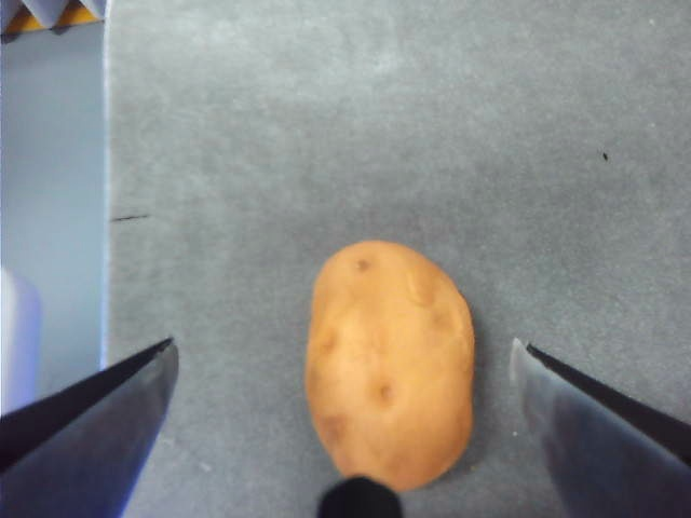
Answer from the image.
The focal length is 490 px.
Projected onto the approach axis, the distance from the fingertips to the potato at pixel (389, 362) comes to 15 mm.
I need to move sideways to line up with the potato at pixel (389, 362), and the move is 11 mm to the right.
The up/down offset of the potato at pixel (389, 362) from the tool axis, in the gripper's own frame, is 13 mm down.
